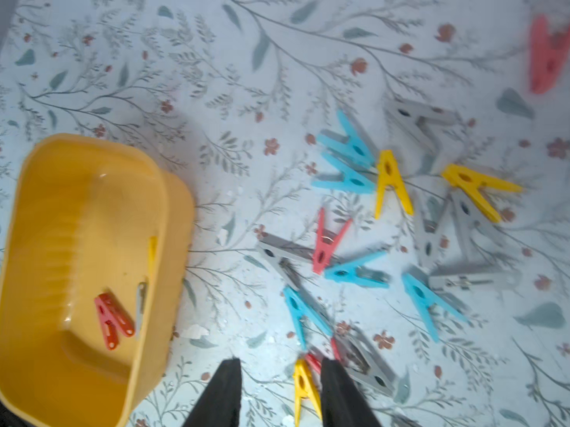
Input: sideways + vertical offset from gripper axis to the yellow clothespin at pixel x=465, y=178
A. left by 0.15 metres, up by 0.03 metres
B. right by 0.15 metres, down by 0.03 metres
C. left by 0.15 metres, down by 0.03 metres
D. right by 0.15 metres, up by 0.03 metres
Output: D
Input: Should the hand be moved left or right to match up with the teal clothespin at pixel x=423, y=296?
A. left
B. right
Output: B
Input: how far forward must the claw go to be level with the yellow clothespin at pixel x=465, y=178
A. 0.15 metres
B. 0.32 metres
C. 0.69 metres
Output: A
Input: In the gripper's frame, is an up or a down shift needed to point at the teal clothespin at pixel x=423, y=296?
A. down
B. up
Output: A
